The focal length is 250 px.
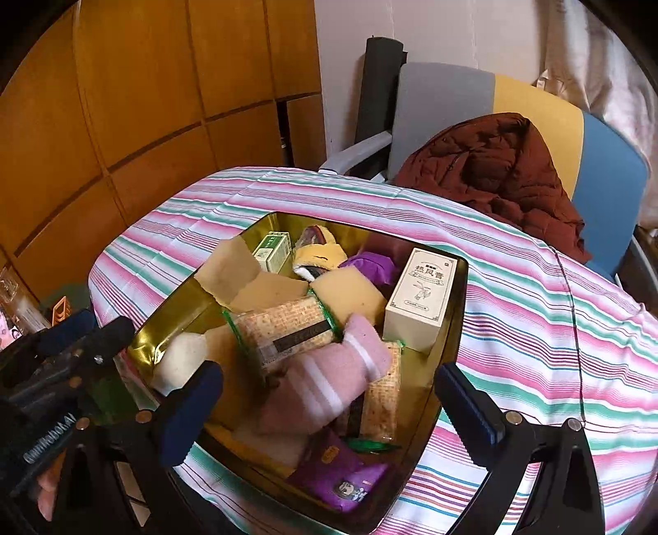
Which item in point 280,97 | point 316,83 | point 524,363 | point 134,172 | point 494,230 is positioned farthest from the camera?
point 316,83

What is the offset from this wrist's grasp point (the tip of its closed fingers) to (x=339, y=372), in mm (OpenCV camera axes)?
(7, 22, 39)

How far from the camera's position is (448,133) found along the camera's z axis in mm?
666

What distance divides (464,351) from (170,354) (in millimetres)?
282

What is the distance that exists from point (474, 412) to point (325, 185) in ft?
1.65

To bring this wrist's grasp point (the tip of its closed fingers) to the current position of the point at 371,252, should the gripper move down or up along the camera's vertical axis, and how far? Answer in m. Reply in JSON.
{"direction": "up", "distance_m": 0.079}

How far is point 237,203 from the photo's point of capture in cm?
48.3

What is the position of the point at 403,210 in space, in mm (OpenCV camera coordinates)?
(129, -131, 402)

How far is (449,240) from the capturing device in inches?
13.23

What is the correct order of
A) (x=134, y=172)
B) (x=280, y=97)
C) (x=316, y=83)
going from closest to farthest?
(x=134, y=172)
(x=280, y=97)
(x=316, y=83)

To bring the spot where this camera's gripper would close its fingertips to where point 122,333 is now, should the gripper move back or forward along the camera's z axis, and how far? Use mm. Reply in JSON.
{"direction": "back", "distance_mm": 19}

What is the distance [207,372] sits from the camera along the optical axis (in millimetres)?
90

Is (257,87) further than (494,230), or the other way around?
(257,87)

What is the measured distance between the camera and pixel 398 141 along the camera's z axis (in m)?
0.84

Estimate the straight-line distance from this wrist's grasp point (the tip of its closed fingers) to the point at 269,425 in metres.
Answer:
0.08

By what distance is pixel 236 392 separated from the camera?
0.18 m

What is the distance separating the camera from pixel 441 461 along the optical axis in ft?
0.51

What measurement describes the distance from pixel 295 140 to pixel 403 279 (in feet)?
3.74

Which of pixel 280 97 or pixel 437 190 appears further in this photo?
pixel 280 97

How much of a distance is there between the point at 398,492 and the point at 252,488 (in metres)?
0.12

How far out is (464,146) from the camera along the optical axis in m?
0.66

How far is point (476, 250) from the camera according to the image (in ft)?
1.08

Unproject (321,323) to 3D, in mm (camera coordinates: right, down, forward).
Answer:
(-6, 32, 223)

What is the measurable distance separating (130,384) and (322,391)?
0.24 metres

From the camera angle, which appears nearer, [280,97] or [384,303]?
[384,303]

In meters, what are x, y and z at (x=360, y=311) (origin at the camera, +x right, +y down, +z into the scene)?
(0.030, 0.022, 0.231)

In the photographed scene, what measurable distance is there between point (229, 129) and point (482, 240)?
893mm
